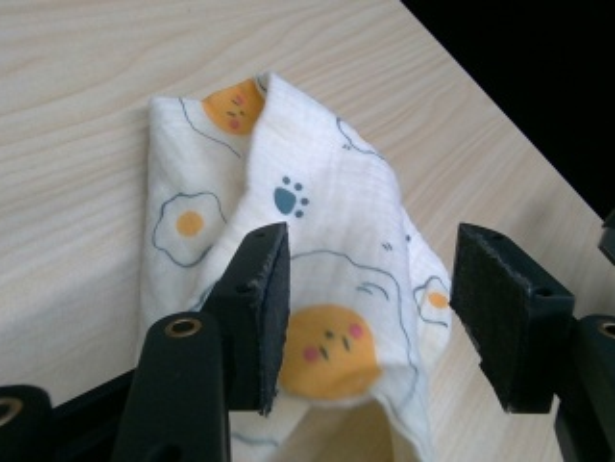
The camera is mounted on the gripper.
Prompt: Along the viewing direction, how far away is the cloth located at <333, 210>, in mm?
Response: About 164 mm.

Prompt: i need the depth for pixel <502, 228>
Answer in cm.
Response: I'd say 27.6 cm.

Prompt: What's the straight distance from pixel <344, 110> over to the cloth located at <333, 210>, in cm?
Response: Best guess: 12.3 cm.

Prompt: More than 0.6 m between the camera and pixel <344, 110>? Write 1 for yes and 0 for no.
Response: 0

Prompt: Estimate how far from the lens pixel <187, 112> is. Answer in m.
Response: Its depth is about 0.195 m.

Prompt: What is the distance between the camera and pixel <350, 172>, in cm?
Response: It's roughly 17.5 cm from the lens.

